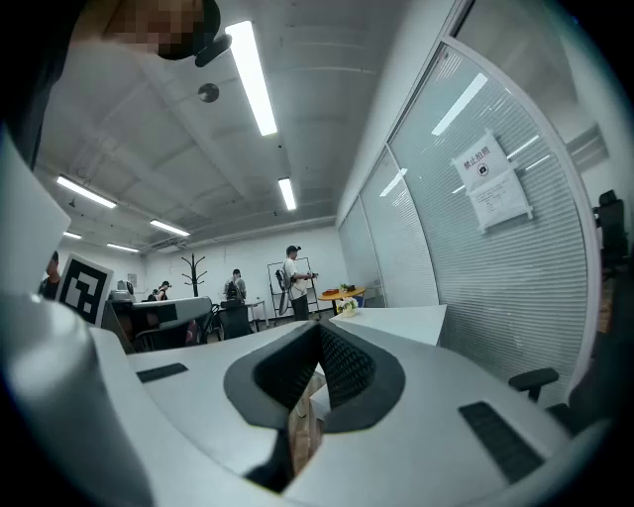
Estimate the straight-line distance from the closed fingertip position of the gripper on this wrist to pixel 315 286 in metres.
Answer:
4.596

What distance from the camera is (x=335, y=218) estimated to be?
4.598 m

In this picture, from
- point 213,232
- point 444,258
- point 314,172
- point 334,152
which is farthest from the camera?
point 213,232

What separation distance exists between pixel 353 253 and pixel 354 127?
2.613m

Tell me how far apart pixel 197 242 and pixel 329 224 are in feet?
15.217

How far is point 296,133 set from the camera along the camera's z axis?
2317 mm

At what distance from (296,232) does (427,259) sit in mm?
4170

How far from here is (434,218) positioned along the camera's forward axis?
3.295ft

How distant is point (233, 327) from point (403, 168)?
3.162m

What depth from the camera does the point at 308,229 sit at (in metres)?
4.944

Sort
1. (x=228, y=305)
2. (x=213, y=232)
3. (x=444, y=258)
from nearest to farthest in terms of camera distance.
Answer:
(x=444, y=258) < (x=228, y=305) < (x=213, y=232)

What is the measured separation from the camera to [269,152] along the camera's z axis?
9.059ft

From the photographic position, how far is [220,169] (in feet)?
9.236

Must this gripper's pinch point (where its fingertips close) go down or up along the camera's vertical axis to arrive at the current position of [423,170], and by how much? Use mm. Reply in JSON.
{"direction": "up", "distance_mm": 697}

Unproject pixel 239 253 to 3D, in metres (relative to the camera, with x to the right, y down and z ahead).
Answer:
(-2.698, 0.107, 4.782)

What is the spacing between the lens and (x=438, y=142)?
740 millimetres

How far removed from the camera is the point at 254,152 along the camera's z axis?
8.601 feet

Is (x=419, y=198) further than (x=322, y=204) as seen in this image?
No

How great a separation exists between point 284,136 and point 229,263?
4.267m

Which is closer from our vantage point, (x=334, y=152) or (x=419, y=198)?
(x=419, y=198)

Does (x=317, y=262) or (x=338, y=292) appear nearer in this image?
(x=338, y=292)

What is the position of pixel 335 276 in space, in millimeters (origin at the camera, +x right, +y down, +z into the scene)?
(537, 816, 4652)

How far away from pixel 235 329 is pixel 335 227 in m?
4.024

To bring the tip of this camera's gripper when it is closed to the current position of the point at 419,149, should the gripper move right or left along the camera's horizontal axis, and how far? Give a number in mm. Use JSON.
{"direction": "right", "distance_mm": 823}

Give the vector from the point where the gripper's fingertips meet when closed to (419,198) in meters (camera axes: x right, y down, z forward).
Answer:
(0.880, -0.505, 1.007)

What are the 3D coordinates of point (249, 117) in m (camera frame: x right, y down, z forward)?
(-1.128, -2.183, 1.837)

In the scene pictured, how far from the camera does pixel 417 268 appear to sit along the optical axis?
1.342 metres
